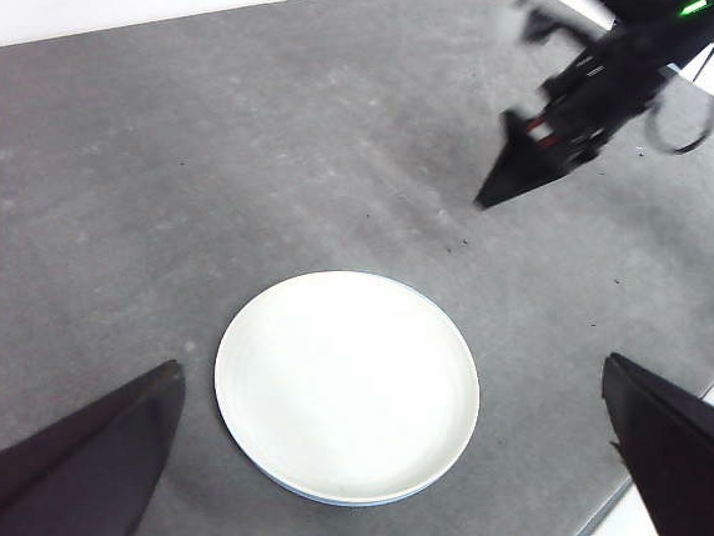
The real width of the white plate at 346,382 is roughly 20.7 centimetres.
